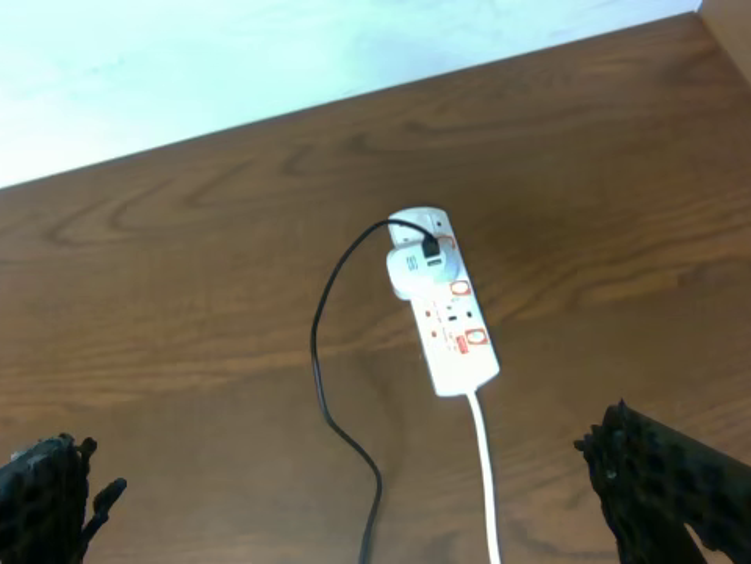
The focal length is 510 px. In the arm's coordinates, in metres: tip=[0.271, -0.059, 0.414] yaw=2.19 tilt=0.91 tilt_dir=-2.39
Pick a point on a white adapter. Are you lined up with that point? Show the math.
White adapter: pixel (429, 279)
Spot straight below the gripper: (400, 522)
Offset right in the image ~ 0.044 m
Offset up in the image ~ 0.220 m
Image right, in the arm's axes = (cos(yaw), sin(yaw)) = (cos(2.19), sin(2.19)) = (-0.580, 0.814)
Image up, in the arm's axes = (-sin(yaw), cos(yaw)) = (-0.814, -0.580)
Move = offset right * image right + offset up * image up = 0.044 * (-0.580, 0.814) + 0.220 * (-0.814, -0.580) = (-0.205, -0.092) m
Target = tip + move = (0.271, -0.059) + (-0.205, -0.092) = (0.066, -0.151) m
Length of the move = sqrt((-0.205)**2 + (-0.092)**2) = 0.225 m
Lined up (within 0.02 m)? 0.225 >= 0.02, so no
